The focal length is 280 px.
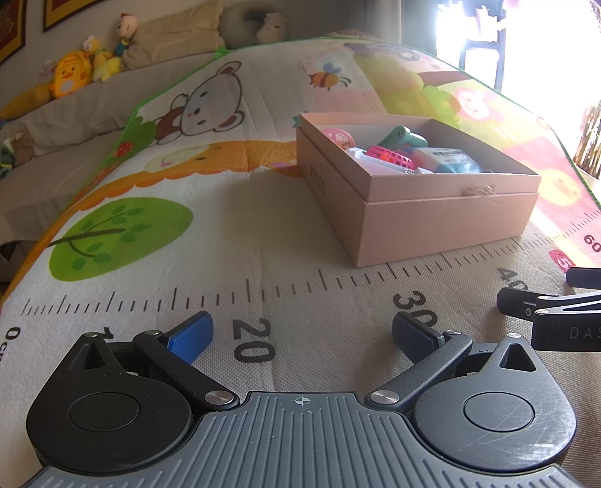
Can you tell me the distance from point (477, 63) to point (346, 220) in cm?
337.7

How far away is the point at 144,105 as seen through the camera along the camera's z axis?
62.9 cm

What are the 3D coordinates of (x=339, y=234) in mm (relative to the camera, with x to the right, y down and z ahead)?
(30, -11, 218)

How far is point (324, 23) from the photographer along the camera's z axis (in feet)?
3.310

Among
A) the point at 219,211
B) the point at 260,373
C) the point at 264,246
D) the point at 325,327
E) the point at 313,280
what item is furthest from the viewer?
the point at 219,211

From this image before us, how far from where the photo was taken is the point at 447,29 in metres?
2.264

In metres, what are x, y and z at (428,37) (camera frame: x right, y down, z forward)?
(0.506, -0.834, 0.793)

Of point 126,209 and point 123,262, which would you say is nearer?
point 123,262

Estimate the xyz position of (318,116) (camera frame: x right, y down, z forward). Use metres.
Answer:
(0.021, -0.156, 0.310)

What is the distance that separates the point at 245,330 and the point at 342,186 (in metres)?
0.118

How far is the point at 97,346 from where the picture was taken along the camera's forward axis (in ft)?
0.238

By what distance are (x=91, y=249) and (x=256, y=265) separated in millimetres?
165

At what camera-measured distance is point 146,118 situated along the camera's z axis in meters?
0.615

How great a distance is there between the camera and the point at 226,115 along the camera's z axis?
0.555 metres

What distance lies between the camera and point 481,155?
0.849 feet

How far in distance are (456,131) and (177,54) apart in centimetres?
115.8

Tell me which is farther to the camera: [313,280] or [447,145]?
[447,145]

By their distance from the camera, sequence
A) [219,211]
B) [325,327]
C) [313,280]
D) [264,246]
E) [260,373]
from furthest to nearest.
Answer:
[219,211], [264,246], [313,280], [325,327], [260,373]

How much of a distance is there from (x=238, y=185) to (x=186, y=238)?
102 mm

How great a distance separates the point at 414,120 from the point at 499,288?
25.7 cm

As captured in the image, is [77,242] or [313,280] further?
[77,242]

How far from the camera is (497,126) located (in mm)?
399

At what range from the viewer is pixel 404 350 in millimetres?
120
